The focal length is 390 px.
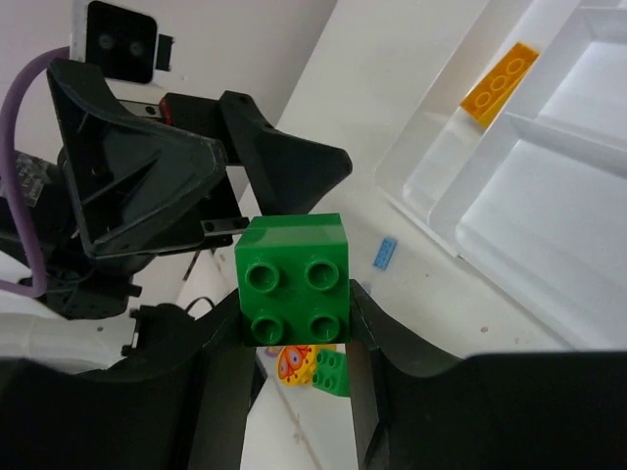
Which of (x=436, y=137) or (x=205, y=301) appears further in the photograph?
(x=205, y=301)

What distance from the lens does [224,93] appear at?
25.3 cm

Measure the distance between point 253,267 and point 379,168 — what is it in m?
0.282

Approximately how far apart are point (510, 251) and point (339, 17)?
522 millimetres

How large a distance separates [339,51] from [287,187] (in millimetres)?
460

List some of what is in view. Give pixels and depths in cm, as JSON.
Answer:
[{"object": "green square brick", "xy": [292, 279], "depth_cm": 10.9}, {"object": "flat orange brick", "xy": [501, 80], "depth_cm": 30.9}]

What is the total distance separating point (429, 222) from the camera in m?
0.303

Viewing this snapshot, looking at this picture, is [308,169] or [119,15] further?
[119,15]

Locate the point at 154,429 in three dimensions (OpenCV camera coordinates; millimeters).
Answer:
(-23, 28, 56)

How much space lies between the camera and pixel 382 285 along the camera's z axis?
37.5 cm

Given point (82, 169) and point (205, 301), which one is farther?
point (205, 301)

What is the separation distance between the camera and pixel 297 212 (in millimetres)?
218

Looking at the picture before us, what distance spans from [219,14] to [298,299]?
0.697 metres

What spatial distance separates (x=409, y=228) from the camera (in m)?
0.370

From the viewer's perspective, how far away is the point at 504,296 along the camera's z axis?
277 millimetres

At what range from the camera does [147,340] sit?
0.457m

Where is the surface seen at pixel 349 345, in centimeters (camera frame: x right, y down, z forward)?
(1.0, 3.2, 11.6)

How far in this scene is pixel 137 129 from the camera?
16.3cm
